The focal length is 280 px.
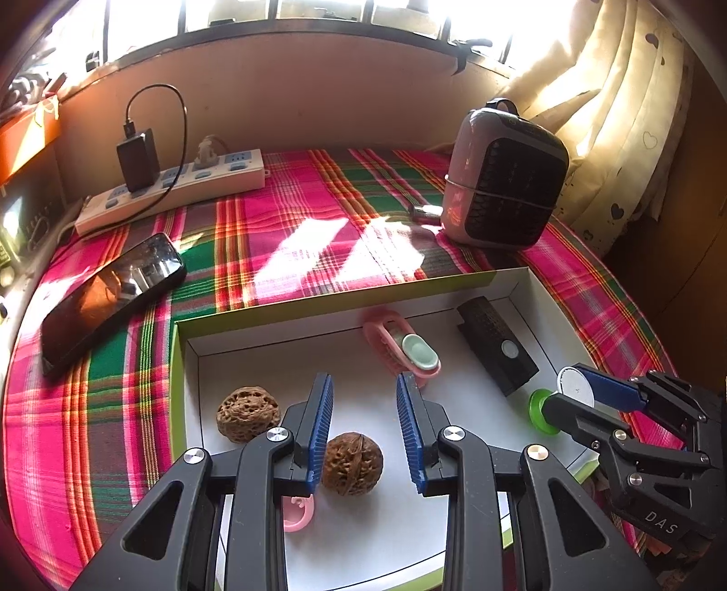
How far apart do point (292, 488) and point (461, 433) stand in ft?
0.172

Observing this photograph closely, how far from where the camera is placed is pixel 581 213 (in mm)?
506

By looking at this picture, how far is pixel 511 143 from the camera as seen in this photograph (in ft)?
0.549

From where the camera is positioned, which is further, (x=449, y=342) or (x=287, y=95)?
(x=287, y=95)

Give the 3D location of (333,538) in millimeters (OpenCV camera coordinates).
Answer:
(-14, 107, 98)

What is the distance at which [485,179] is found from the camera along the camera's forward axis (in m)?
0.191

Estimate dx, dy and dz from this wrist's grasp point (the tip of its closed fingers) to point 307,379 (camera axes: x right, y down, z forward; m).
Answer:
(-0.030, 0.004, 0.018)

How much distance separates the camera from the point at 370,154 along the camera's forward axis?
383mm

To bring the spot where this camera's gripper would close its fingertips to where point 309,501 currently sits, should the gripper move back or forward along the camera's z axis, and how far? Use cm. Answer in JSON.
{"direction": "back", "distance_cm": 2.6}

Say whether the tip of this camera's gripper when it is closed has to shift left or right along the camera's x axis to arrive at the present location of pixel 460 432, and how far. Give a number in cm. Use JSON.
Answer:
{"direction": "right", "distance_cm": 3.0}

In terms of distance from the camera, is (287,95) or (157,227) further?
(287,95)

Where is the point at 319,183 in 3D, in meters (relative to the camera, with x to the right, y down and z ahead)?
(-0.050, -0.144, 0.298)

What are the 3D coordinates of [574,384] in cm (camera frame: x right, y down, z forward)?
(11.9, 4.3, 12.1)

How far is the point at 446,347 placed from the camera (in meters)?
0.174

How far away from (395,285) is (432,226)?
0.139 m

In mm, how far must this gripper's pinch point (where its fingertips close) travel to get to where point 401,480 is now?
56

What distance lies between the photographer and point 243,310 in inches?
5.18

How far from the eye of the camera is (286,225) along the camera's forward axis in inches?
9.27

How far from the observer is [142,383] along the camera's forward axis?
0.129 meters

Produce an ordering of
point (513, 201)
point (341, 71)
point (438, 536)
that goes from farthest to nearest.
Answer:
point (341, 71) → point (513, 201) → point (438, 536)

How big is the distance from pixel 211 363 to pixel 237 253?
0.098 m

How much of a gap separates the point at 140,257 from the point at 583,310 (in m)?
0.421

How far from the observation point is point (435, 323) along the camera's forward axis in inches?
7.25

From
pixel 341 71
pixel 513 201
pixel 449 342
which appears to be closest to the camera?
pixel 449 342

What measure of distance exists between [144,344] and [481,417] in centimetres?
21.9

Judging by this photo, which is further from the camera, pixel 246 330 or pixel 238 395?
pixel 246 330

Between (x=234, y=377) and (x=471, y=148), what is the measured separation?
0.230 metres
